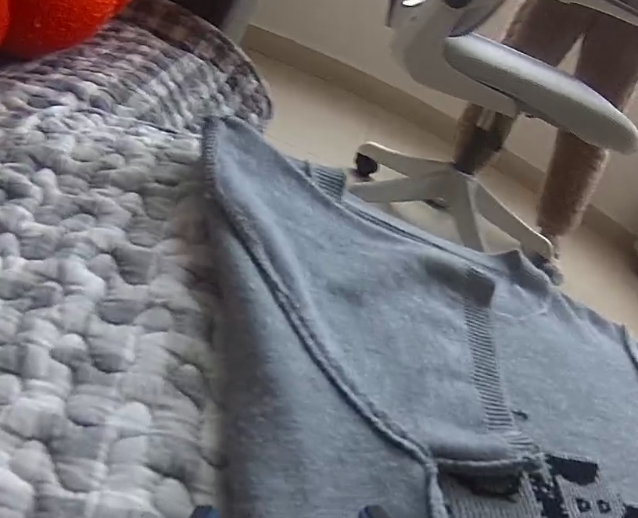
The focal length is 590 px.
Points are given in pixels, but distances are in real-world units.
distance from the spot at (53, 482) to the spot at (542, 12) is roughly 145.2 centimeters
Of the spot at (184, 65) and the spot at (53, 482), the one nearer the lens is the spot at (53, 482).
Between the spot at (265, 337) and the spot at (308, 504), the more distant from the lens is the spot at (265, 337).
